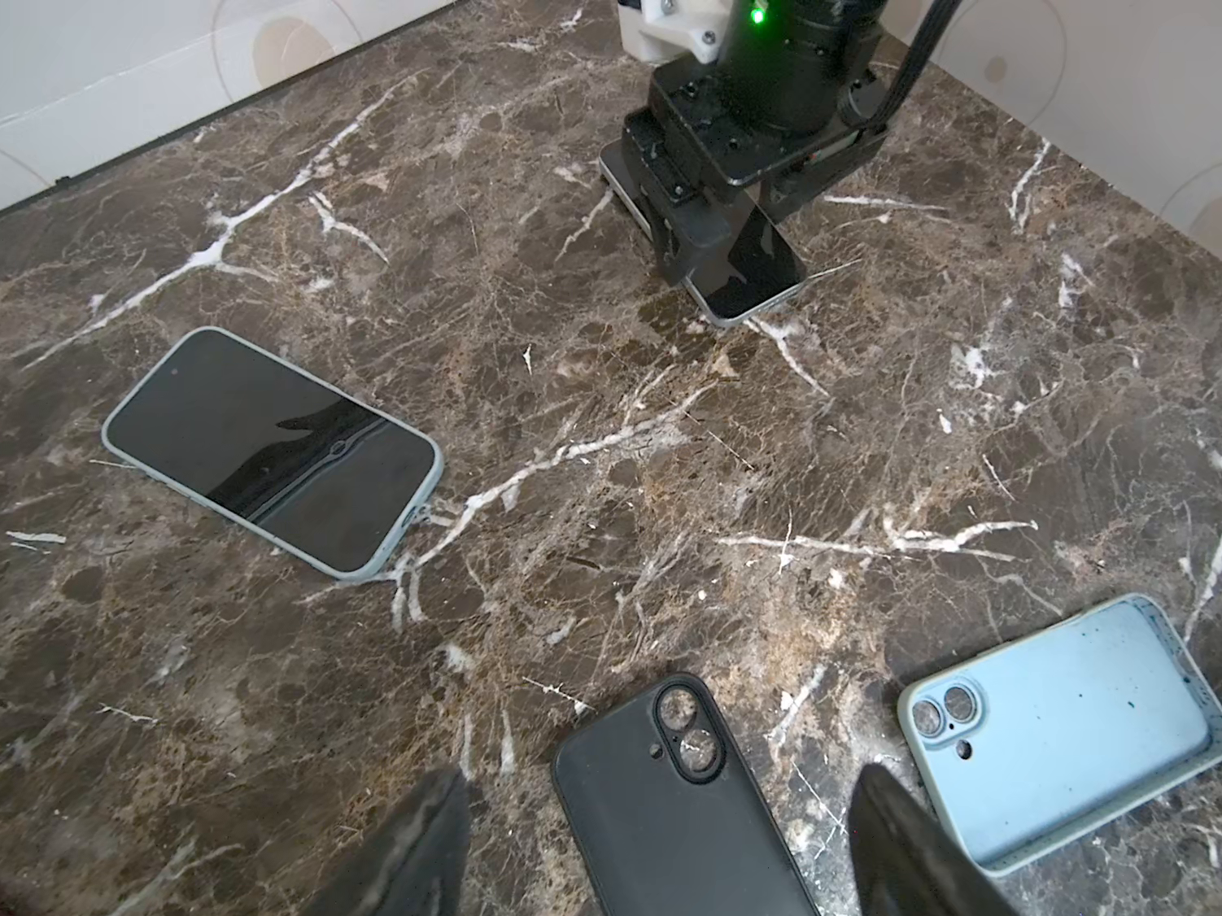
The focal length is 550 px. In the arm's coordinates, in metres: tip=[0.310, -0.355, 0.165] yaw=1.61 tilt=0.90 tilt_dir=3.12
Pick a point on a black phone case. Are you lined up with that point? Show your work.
Black phone case: at (695, 836)
Going straight down, the gripper lands at: (628, 778)
Gap right in the image ≈ 0.027 m
Gap up in the image ≈ -0.021 m
Image right, in the arm's axes = (cos(yaw), sin(yaw)) = (cos(1.61), sin(1.61)) = (-0.039, 0.999)
Image up, in the arm's axes = (-sin(yaw), cos(yaw)) = (-0.999, -0.039)
Move = gap right · image right + gap up · image up = 0.027 · (-0.039, 0.999) + (-0.021) · (-0.999, -0.039) = (0.020, 0.028) m
Goal = tip + move = (0.310, -0.355) + (0.020, 0.028) = (0.330, -0.327) m
Length of the move = √(0.020² + 0.028²) = 0.034 m
Lined up (within 0.02 m)? 0.034 ≥ 0.02, so no
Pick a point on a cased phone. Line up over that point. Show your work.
Cased phone: at (272, 452)
Going straight down, the gripper lands at: (628, 778)
Gap right in the image ≈ -0.174 m
Gap up in the image ≈ 0.134 m
Image right, in the arm's axes = (cos(yaw), sin(yaw)) = (cos(1.61), sin(1.61)) = (-0.039, 0.999)
Image up, in the arm's axes = (-sin(yaw), cos(yaw)) = (-0.999, -0.039)
Move = gap right · image right + gap up · image up = -0.174 · (-0.039, 0.999) + 0.134 · (-0.999, -0.039) = (-0.127, -0.179) m
Goal = tip + move = (0.310, -0.355) + (-0.127, -0.179) = (0.183, -0.534) m
Length of the move = √((-0.127)² + (-0.179)²) = 0.219 m
Lined up already (within 0.02 m)? 0.219 ≥ 0.02, so no
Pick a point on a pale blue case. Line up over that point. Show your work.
Pale blue case: at (1067, 743)
Going straight down, the gripper lands at: (628, 778)
Gap right in the image ≈ 0.202 m
Gap up in the image ≈ 0.010 m
Image right, in the arm's axes = (cos(yaw), sin(yaw)) = (cos(1.61), sin(1.61)) = (-0.039, 0.999)
Image up, in the arm's axes = (-sin(yaw), cos(yaw)) = (-0.999, -0.039)
Move = gap right · image right + gap up · image up = 0.202 · (-0.039, 0.999) + 0.010 · (-0.999, -0.039) = (-0.018, 0.201) m
Goal = tip + move = (0.310, -0.355) + (-0.018, 0.201) = (0.292, -0.154) m
Length of the move = √((-0.018)² + 0.201²) = 0.202 m
Lined up already (within 0.02 m)? 0.202 ≥ 0.02, so no
